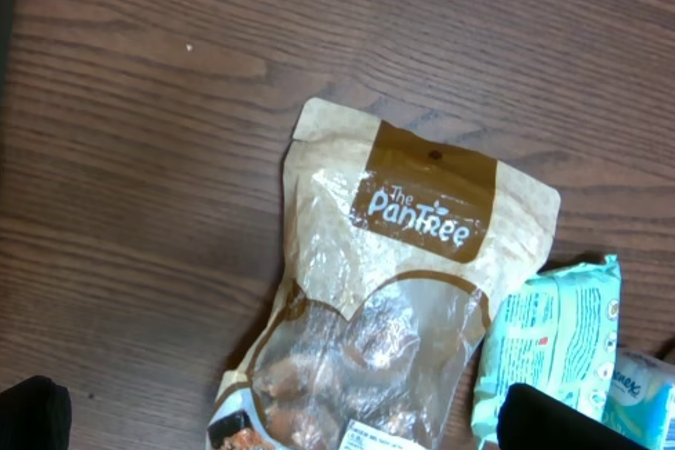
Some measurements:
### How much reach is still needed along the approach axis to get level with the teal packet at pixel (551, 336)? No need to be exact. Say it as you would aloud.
Fourteen centimetres.

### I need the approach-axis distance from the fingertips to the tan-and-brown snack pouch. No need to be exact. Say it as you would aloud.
Fourteen centimetres.

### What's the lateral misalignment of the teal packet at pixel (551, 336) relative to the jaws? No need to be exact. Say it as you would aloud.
Right sixteen centimetres.

